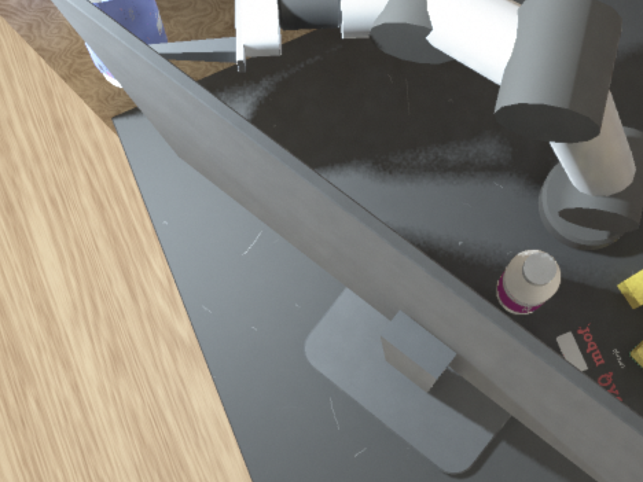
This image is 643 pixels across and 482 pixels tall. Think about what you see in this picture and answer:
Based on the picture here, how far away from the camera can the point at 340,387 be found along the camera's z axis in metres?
0.972

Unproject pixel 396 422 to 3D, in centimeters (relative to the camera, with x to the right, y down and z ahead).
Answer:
(7.9, 19.0, 96.0)

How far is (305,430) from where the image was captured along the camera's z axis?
97.6 centimetres

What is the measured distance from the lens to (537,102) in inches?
25.28

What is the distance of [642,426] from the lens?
1.524ft

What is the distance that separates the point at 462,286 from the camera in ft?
1.596

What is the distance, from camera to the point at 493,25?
69.3cm

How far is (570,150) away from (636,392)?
331 millimetres

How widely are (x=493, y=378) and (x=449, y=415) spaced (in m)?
0.280

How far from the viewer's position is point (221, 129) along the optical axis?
556 mm

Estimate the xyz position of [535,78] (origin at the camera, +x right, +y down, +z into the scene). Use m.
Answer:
(0.149, -0.113, 0.648)

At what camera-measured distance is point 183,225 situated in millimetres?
1033

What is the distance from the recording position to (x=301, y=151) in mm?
1039

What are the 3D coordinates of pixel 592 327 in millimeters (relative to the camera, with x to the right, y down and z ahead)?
(287, 92, 972)
